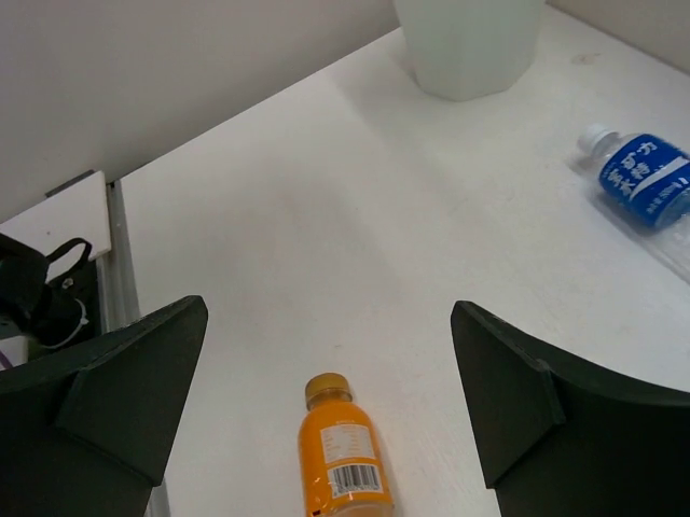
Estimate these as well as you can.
With a forward move of 10 cm, do the fingertips end up beyond where they'd be level with the blue-labelled bottle at <642, 178>?
[A] Yes
[B] No
Answer: [B]
Is the tool center point of the end effector to the left of the blue-labelled bottle at <642, 178>?
[A] No
[B] Yes
Answer: [B]
I need the image direction: is the blue-labelled bottle at <642, 178> up or down from the orange-filled bottle at <343, 464> in this shot?
[A] up
[B] down
Answer: [A]
in the image, relative to the orange-filled bottle at <343, 464>, is the blue-labelled bottle at <642, 178> left or right?
[A] right
[B] left
Answer: [A]
